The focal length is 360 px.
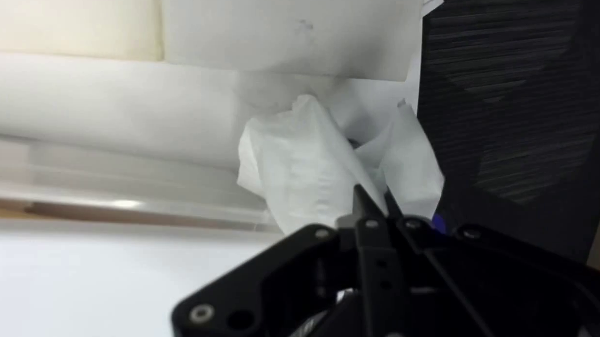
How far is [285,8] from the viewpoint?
24.2 centimetres

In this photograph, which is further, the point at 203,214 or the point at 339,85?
the point at 339,85

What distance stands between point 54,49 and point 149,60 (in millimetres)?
54

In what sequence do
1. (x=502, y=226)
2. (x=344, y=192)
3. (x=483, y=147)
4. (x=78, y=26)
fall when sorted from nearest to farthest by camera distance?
(x=344, y=192)
(x=78, y=26)
(x=483, y=147)
(x=502, y=226)

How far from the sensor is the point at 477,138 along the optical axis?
1.422m

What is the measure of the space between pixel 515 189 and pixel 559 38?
65.2 cm

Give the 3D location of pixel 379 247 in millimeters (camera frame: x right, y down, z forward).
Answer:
(24, 24, 107)

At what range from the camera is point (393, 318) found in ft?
0.245

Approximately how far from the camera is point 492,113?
1390 mm

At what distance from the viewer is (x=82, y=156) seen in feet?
0.925

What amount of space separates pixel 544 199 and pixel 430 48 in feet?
3.448

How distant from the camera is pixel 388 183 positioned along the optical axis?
165 mm

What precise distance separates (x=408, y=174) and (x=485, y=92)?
1.371m

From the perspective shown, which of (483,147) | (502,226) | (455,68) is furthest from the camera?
(502,226)

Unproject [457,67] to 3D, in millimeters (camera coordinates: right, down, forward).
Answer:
(557, -357, 1258)

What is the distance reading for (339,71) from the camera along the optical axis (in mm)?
271

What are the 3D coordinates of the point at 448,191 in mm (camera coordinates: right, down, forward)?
(627, 99, 1498)

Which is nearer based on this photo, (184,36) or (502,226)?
(184,36)

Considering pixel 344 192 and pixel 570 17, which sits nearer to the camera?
pixel 344 192

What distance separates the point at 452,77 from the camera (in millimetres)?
1267

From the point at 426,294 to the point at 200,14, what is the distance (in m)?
0.215

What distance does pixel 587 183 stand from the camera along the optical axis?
175.0cm

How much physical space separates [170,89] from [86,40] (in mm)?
73
